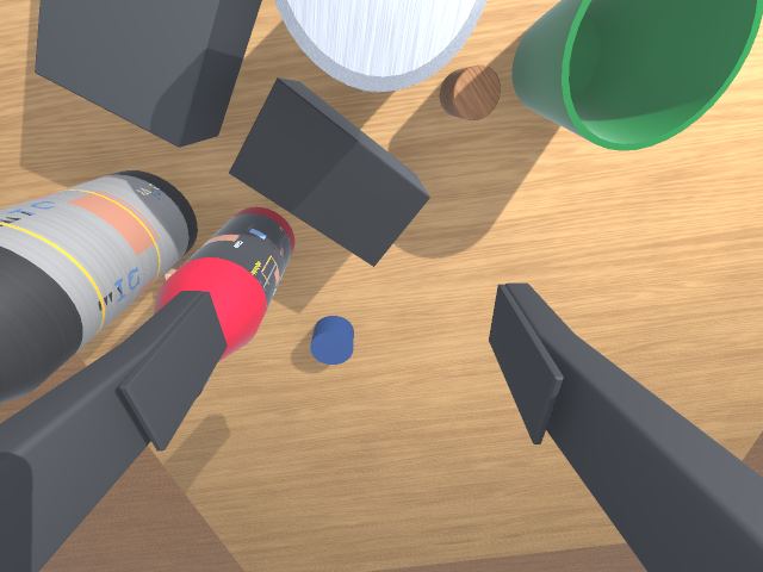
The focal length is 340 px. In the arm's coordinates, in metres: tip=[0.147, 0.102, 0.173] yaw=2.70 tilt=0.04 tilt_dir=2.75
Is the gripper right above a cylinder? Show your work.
Cylinder: pixel (470, 92)
Going straight down, the gripper lands at: (359, 218)
Error right in the image ≈ 0.063 m
Error up in the image ≈ 0.060 m
Image right, in the arm's axes = (cos(yaw), sin(yaw)) = (cos(2.70), sin(2.70)) = (-0.904, 0.427)
Image up, in the arm's axes = (-sin(yaw), cos(yaw)) = (-0.427, -0.904)
Move = error right × image right + error up × image up = 0.063 × (-0.904, 0.427) + 0.060 × (-0.427, -0.904) = (-0.083, -0.027) m
New position = tip + move = (0.147, 0.102) + (-0.083, -0.027) = (0.064, 0.075) m
Length of the move = √((-0.083)² + (-0.027)²) = 0.087 m
Lined up (within 0.02 m)? 0.087 ≥ 0.02, so no
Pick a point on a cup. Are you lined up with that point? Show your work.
Cup: pixel (632, 64)
Going straight down, the gripper lands at: (359, 218)
Error right in the image ≈ 0.154 m
Error up in the image ≈ 0.070 m
Image right, in the arm's axes = (cos(yaw), sin(yaw)) = (cos(2.70), sin(2.70)) = (-0.904, 0.427)
Image up, in the arm's axes = (-sin(yaw), cos(yaw)) = (-0.427, -0.904)
Move = error right × image right + error up × image up = 0.154 × (-0.904, 0.427) + 0.070 × (-0.427, -0.904) = (-0.169, 0.002) m
New position = tip + move = (0.147, 0.102) + (-0.169, 0.002) = (-0.022, 0.104) m
Length of the move = √((-0.169)² + 0.002²) = 0.169 m
Lined up (within 0.02 m)? 0.169 ≥ 0.02, so no
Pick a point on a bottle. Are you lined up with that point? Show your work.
Bottle: pixel (237, 272)
Going straight down, the gripper lands at: (359, 218)
Error right in the image ≈ -0.062 m
Error up in the image ≈ -0.014 m
Image right, in the arm's axes = (cos(yaw), sin(yaw)) = (cos(2.70), sin(2.70)) = (-0.904, 0.427)
Image up, in the arm's axes = (-sin(yaw), cos(yaw)) = (-0.427, -0.904)
Move = error right × image right + error up × image up = -0.062 × (-0.904, 0.427) + (-0.014) × (-0.427, -0.904) = (0.062, -0.014) m
New position = tip + move = (0.147, 0.102) + (0.062, -0.014) = (0.209, 0.088) m
Length of the move = √(0.062² + (-0.014)²) = 0.064 m
Lined up (within 0.02 m)? 0.064 ≥ 0.02, so no
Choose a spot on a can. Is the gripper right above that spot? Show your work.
Can: pixel (380, 37)
Going straight down, the gripper lands at: (359, 218)
Error right in the image ≈ 0.012 m
Error up in the image ≈ 0.076 m
Image right, in the arm's axes = (cos(yaw), sin(yaw)) = (cos(2.70), sin(2.70)) = (-0.904, 0.427)
Image up, in the arm's axes = (-sin(yaw), cos(yaw)) = (-0.427, -0.904)
Move = error right × image right + error up × image up = 0.012 × (-0.904, 0.427) + 0.076 × (-0.427, -0.904) = (-0.043, -0.064) m
New position = tip + move = (0.147, 0.102) + (-0.043, -0.064) = (0.104, 0.038) m
Length of the move = √((-0.043)² + (-0.064)²) = 0.077 m
Lined up (within 0.02 m)? 0.077 ≥ 0.02, so no
